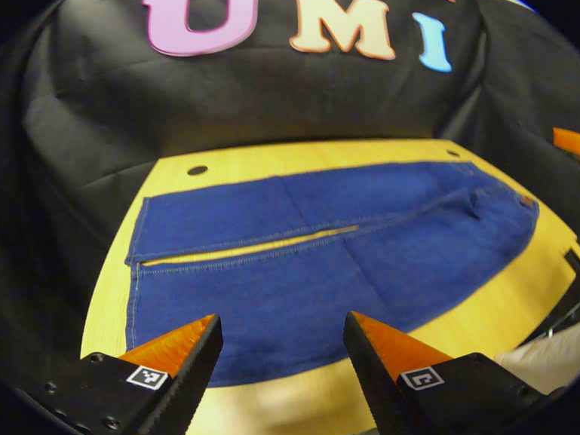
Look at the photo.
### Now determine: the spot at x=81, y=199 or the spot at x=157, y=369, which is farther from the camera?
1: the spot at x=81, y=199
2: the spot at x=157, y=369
1: the spot at x=81, y=199

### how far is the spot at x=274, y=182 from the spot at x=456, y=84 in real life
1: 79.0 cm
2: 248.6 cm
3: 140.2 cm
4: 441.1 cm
1: 79.0 cm

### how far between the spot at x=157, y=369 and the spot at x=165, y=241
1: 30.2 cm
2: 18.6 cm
1: 30.2 cm

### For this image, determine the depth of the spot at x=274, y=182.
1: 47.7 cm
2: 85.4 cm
1: 47.7 cm

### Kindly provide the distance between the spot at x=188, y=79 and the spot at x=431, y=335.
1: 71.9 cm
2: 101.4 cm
1: 71.9 cm

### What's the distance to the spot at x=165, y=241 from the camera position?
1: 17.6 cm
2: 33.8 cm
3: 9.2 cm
2: 33.8 cm

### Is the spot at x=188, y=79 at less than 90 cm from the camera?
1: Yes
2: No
1: Yes

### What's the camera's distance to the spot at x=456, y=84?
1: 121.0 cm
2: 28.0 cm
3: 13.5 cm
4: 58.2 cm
4: 58.2 cm

